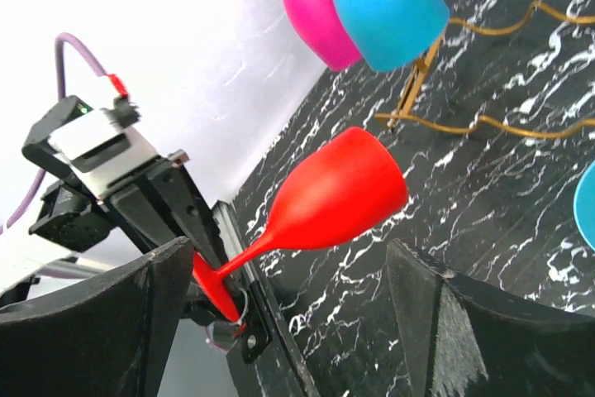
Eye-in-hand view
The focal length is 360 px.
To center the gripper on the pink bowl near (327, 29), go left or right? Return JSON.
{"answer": "right"}
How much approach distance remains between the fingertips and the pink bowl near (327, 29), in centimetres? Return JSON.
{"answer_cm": 27.8}
